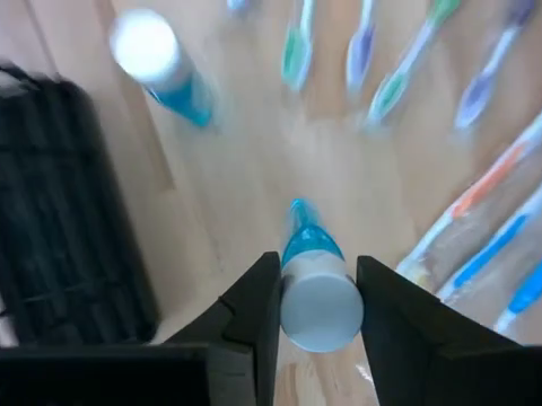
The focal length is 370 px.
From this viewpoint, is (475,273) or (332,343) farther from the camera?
(475,273)

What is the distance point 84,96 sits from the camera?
22.7 centimetres

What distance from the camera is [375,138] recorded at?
23.3cm

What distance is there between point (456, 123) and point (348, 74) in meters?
0.076

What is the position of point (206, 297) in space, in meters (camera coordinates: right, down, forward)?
(-0.042, 0.061, 0.238)

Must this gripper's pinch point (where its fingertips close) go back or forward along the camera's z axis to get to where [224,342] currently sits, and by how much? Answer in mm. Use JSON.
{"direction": "back", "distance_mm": 50}

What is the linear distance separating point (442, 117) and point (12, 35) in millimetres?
271

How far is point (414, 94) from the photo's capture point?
0.756 ft

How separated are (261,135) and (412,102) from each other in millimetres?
99

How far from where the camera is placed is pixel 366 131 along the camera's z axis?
23.3cm

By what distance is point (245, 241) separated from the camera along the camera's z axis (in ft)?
0.775

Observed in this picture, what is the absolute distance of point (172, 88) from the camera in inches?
5.90

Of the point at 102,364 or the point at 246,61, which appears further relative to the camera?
the point at 246,61

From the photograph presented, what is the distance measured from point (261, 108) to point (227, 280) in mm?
112

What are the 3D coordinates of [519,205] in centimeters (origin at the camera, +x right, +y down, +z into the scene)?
(16.0, 0.2, 22.7)

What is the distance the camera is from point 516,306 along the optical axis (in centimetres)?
22.9

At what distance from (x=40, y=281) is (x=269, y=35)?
0.647 ft

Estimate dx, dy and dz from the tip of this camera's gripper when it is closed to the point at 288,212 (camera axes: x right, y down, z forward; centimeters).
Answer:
(-0.3, -1.4, 12.7)

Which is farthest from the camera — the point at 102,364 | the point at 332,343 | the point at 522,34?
the point at 522,34

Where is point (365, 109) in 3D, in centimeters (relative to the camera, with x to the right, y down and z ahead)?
(6.1, -6.0, 23.2)

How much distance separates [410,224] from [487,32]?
0.434 feet

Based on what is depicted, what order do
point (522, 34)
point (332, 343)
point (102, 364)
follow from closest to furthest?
point (102, 364) → point (332, 343) → point (522, 34)

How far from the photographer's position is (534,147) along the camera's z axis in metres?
0.226

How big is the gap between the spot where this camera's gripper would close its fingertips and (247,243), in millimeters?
131

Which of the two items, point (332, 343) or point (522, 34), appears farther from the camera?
point (522, 34)

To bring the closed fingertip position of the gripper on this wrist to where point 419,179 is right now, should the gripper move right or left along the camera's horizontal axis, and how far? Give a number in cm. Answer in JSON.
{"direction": "right", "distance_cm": 8.2}

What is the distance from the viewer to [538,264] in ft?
0.745
